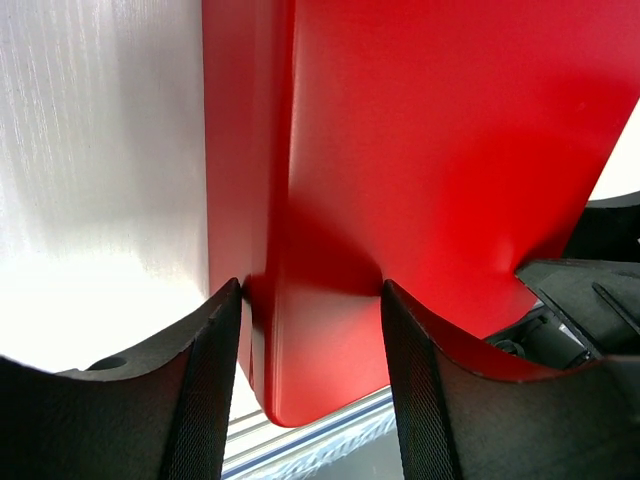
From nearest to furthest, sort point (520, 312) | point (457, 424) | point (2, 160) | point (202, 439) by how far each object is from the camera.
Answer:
point (457, 424) < point (202, 439) < point (2, 160) < point (520, 312)

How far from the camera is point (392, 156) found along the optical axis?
4.71 inches

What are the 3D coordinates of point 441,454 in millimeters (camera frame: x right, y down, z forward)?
(24, 42, 78)

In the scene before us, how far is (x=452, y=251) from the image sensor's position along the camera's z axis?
161 millimetres

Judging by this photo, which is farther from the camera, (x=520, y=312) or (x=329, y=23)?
(x=520, y=312)

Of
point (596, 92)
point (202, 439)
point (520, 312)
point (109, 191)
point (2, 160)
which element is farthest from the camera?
point (520, 312)

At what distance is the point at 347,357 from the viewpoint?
0.157 metres

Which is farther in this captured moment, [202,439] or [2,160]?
[2,160]

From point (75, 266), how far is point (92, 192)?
0.105 feet

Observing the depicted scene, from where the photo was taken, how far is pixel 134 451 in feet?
0.201

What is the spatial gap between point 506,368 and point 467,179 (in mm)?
90

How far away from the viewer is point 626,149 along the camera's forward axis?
1.144 feet

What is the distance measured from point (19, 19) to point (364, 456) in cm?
46.0

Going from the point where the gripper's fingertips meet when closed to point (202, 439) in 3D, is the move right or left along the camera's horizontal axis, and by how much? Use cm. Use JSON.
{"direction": "left", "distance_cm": 2.4}

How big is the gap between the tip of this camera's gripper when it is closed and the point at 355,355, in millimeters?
34

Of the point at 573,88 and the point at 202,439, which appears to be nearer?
the point at 202,439

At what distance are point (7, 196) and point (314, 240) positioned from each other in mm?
99

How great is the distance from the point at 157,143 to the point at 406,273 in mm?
103

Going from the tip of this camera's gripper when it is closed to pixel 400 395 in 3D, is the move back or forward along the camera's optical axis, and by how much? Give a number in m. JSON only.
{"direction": "back", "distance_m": 0.035}

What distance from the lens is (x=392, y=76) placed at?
4.18 inches

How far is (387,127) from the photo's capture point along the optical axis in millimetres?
113

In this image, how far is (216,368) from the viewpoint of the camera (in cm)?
10.2

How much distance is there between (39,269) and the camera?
141 mm

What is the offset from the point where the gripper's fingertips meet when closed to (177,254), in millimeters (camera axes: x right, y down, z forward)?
(-58, -13, 19)

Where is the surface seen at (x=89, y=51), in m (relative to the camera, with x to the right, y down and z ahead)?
(-0.068, -0.056, 0.114)

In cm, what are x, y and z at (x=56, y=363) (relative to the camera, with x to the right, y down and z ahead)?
(-11.4, 5.2, 16.7)
